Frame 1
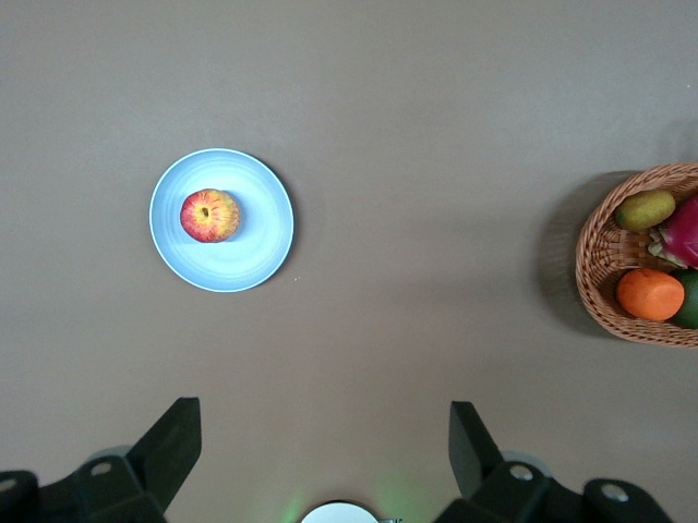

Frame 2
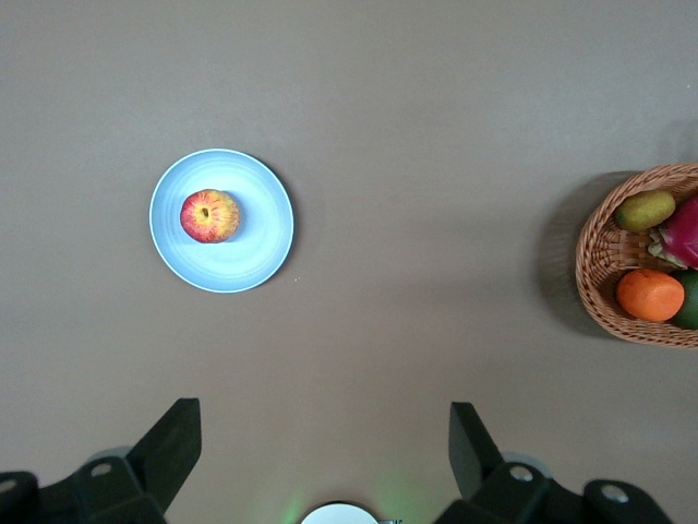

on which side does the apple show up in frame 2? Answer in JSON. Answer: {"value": "left"}
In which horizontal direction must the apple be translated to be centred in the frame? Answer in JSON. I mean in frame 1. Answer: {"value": "right"}
